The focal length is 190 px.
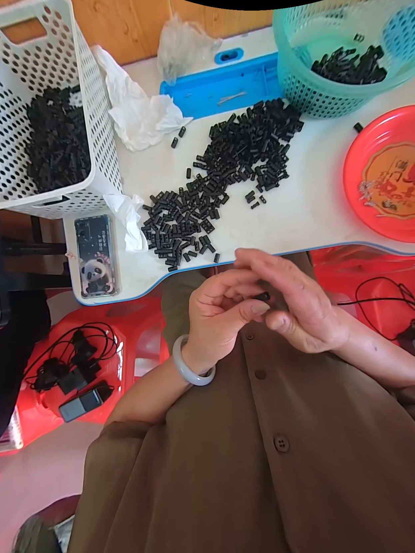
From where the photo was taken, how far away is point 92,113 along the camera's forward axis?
1.007 feet

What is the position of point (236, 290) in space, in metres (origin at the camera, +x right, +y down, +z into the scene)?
(0.032, 0.016, 0.207)

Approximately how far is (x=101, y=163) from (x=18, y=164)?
20.4cm

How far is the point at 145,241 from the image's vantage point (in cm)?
37.3

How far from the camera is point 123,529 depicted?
163 millimetres

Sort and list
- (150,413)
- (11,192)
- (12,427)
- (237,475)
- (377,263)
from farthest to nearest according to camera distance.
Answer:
(377,263)
(12,427)
(11,192)
(150,413)
(237,475)

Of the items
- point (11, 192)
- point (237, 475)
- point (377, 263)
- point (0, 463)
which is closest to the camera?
point (237, 475)

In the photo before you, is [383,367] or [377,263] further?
[377,263]

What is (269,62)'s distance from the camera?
0.385m

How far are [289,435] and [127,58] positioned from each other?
2.270 ft

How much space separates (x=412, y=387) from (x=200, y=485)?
0.271 m

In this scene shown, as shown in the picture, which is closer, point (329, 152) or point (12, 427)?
point (329, 152)

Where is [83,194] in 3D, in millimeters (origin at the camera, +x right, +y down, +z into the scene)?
(-207, -137, 314)

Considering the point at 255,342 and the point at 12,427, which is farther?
the point at 12,427

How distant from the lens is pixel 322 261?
876 mm

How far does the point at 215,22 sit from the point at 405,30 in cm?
33.5

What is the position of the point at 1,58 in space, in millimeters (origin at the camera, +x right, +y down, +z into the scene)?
(-389, -412, 354)

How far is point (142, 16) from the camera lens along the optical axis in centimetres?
34.2

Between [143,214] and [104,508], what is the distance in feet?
1.325

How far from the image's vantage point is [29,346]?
2.053 ft

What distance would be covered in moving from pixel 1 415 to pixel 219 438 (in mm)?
760

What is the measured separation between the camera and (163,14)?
0.343 metres

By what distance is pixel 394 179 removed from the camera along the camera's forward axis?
0.350 metres
